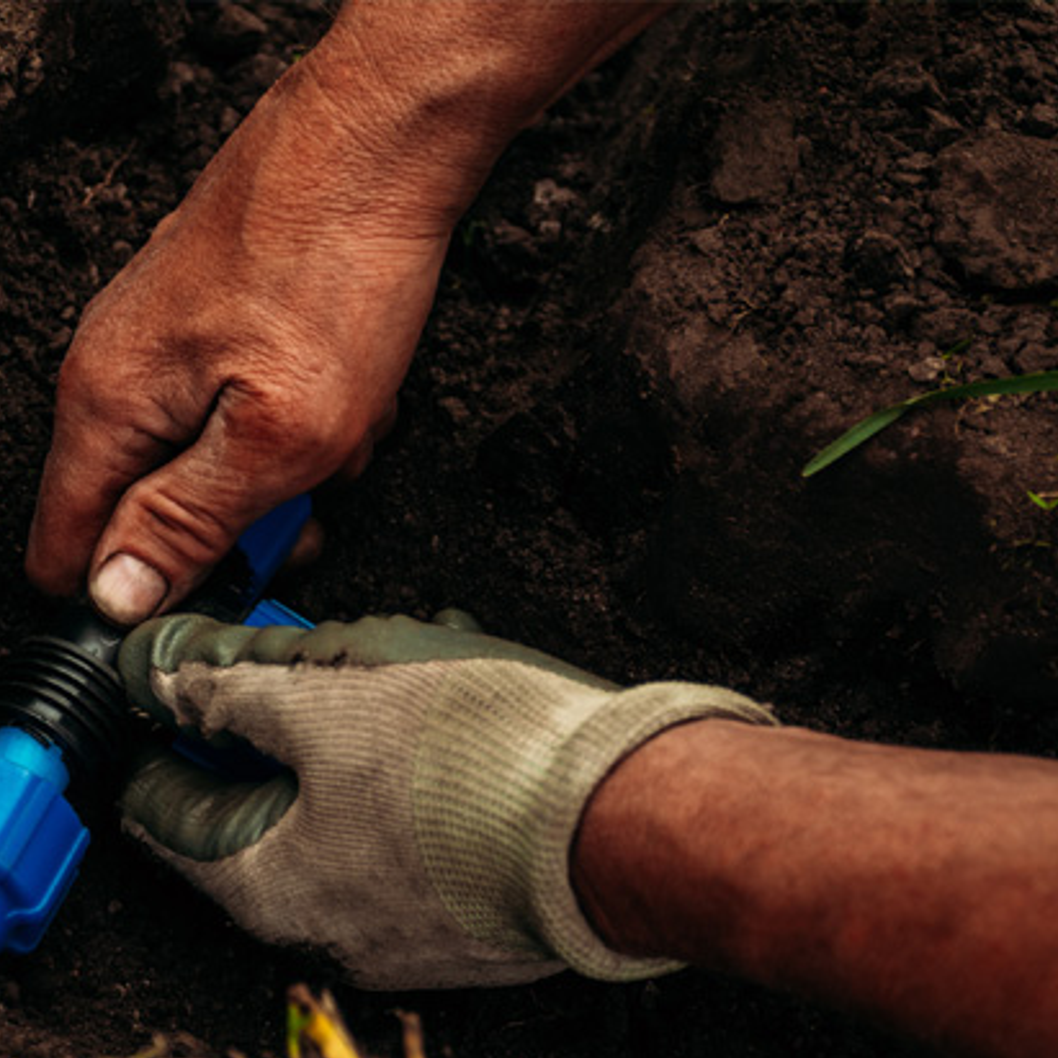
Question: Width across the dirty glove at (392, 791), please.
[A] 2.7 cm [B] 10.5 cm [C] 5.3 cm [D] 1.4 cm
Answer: B

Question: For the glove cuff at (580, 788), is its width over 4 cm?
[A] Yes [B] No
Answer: A

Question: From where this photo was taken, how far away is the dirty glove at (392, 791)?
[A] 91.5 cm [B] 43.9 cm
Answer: B

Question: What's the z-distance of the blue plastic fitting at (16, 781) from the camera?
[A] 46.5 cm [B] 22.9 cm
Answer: A

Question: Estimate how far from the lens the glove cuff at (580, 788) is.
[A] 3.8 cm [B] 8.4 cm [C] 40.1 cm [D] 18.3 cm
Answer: C

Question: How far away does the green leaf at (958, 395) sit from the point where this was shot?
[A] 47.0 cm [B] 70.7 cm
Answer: A

